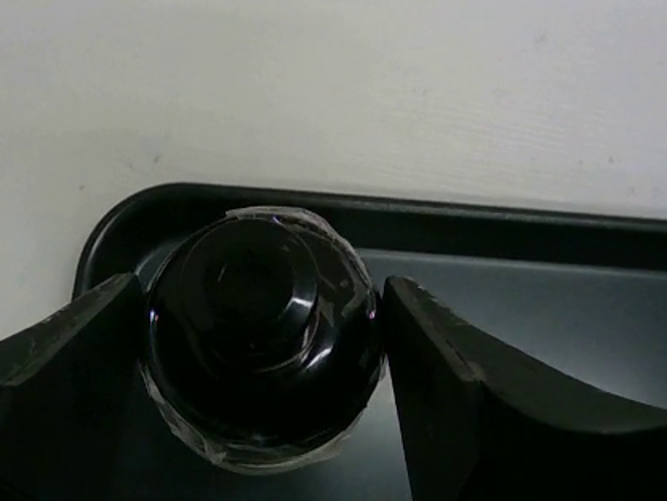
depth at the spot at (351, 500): 23.8 cm.
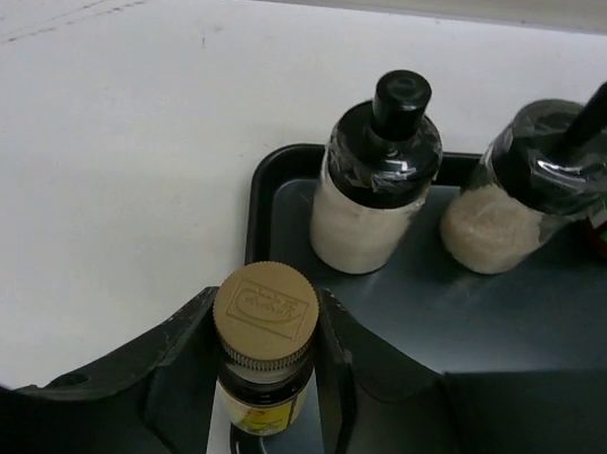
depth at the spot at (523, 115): 24.8 cm.
